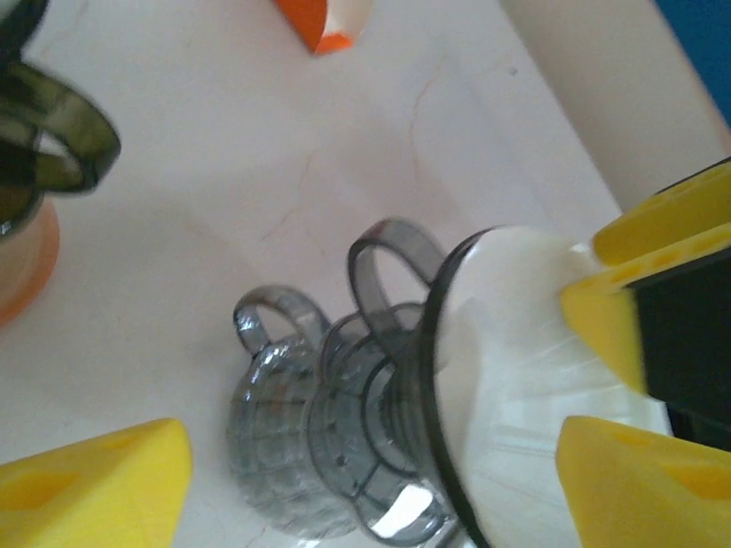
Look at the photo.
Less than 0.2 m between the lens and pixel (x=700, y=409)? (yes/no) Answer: yes
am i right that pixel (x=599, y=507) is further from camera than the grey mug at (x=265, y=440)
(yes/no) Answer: no
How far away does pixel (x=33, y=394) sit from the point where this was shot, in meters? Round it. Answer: 0.20 m
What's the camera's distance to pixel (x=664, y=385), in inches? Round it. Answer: 5 in
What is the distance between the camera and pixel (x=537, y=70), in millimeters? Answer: 596 mm
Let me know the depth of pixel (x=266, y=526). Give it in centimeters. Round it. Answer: 23 cm
